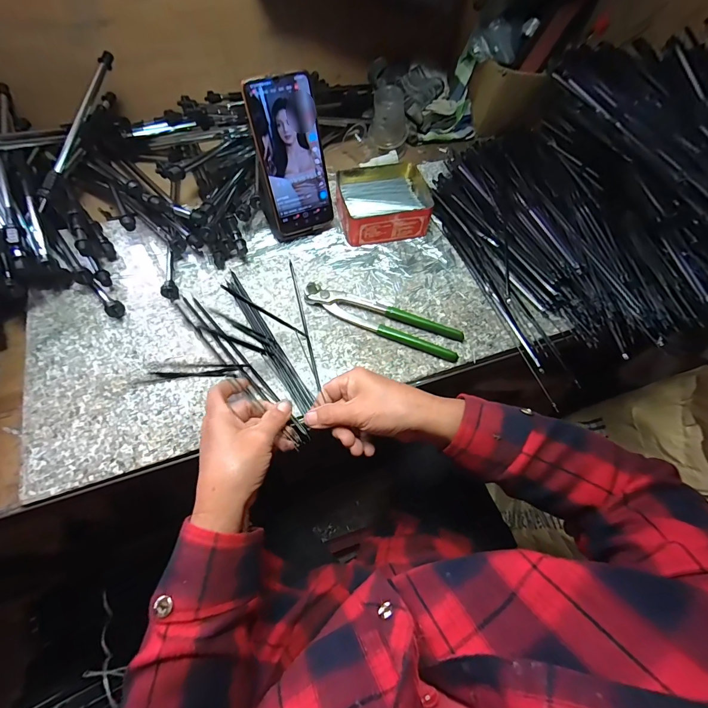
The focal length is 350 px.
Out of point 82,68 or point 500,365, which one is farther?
point 500,365

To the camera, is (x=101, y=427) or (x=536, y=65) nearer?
(x=101, y=427)

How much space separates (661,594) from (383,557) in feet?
0.970

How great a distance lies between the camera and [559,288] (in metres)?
0.454

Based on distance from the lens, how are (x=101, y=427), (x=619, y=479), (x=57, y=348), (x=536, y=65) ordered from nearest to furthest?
(x=619, y=479) < (x=101, y=427) < (x=57, y=348) < (x=536, y=65)

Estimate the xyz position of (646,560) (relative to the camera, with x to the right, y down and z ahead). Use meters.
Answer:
(0.208, 0.147, 0.250)

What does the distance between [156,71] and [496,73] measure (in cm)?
56.7

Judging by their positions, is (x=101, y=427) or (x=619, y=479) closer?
(x=619, y=479)

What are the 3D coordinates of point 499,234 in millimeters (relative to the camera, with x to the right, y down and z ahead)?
(205, -169, 497)

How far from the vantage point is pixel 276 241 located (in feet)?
1.626

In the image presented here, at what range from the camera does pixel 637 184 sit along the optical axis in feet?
1.498

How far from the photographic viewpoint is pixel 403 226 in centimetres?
49.1

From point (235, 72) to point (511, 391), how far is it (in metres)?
0.804

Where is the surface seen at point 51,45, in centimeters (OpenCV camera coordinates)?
(-43.1, -43.9, 50.2)

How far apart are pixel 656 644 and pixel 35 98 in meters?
0.903

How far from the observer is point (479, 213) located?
511 mm

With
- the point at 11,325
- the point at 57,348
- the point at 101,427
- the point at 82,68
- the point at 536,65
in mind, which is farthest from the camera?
the point at 536,65

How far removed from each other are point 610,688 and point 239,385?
33.4cm

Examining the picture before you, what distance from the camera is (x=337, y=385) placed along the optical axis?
1.169 feet

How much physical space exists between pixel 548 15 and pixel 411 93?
243 mm

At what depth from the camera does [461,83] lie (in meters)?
0.666

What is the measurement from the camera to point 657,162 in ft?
1.451

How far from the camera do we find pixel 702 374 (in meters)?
0.542
